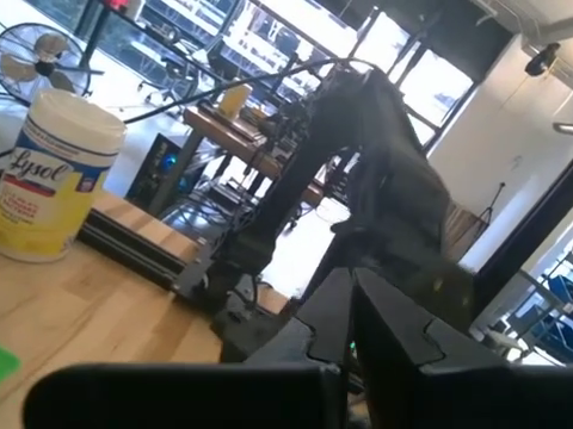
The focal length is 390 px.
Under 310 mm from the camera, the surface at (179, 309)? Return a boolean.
false
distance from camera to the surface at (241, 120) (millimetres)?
2157
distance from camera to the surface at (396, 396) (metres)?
0.066
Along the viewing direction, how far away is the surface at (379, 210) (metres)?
0.271
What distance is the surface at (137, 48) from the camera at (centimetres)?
425.2
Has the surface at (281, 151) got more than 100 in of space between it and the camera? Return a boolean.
false
